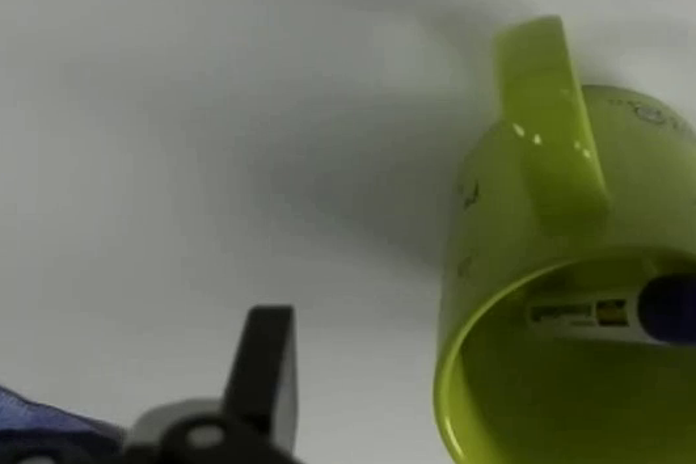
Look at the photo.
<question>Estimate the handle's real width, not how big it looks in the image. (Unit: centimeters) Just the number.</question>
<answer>1.6</answer>
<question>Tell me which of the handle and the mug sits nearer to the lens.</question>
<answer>handle</answer>
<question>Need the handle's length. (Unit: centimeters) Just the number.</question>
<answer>5.1</answer>
